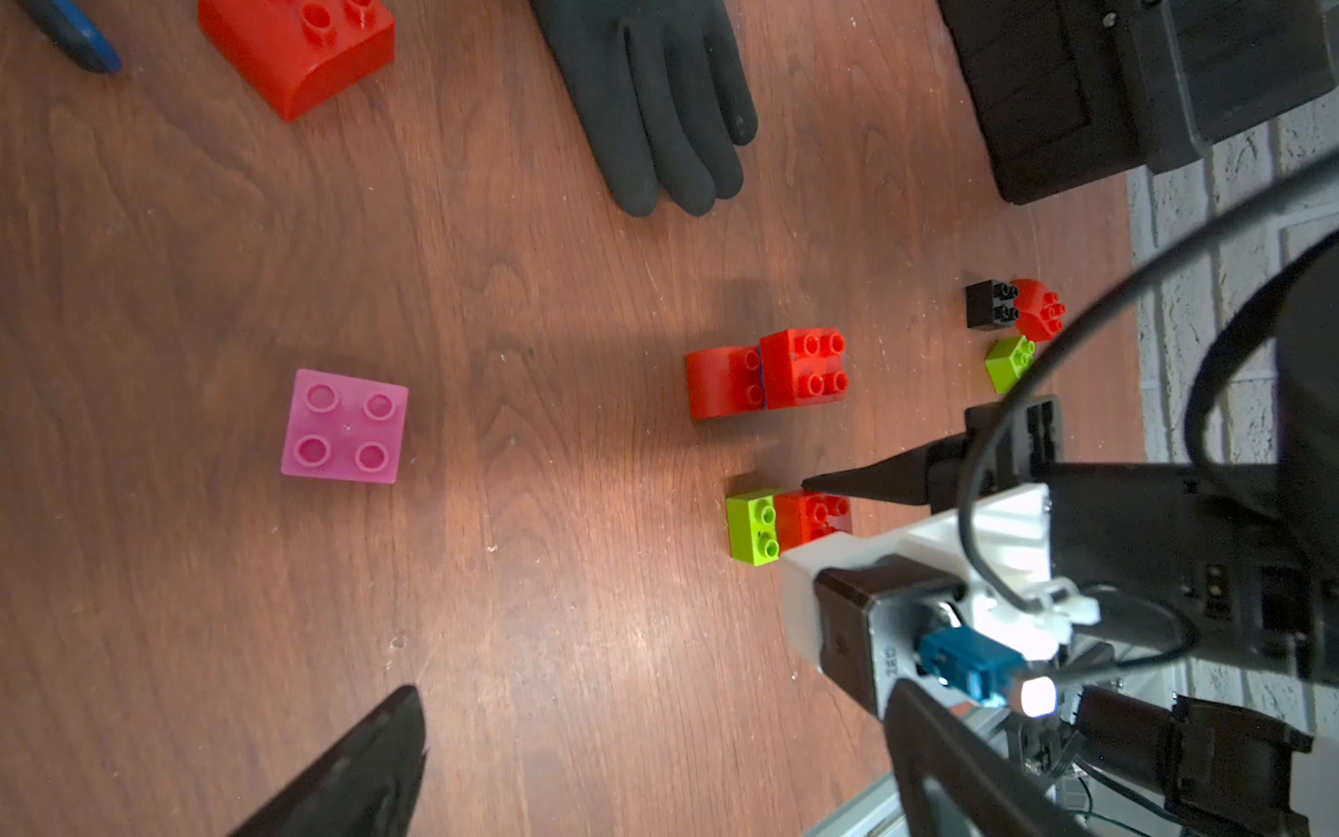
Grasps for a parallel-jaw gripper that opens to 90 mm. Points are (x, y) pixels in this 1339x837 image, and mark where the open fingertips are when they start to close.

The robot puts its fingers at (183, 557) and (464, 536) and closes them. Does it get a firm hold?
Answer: No

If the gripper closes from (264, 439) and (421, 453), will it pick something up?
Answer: Yes

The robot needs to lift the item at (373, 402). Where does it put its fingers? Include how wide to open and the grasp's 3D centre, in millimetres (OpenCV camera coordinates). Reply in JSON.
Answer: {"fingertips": [[252, 416], [434, 440]], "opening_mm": 54, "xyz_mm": [-109, 1, 166]}

